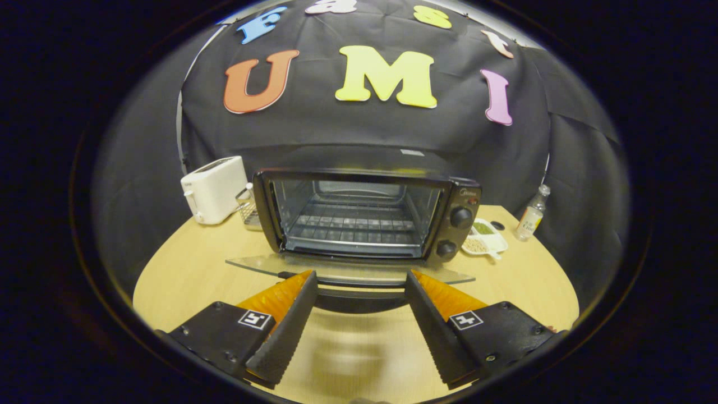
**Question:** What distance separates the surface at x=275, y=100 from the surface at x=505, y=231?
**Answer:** I'd say 93.3 cm.

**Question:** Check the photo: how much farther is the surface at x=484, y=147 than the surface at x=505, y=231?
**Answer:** It's 14.5 cm farther away.

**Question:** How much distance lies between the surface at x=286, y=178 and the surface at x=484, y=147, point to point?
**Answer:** It's about 73.9 cm.

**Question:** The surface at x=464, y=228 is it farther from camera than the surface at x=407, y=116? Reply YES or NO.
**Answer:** NO

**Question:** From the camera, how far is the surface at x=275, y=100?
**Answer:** About 47.8 cm from the camera.

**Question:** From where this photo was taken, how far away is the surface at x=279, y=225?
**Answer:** The surface at x=279, y=225 sits about 28.6 cm away.

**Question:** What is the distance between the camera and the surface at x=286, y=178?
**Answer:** The depth is 24.1 cm.

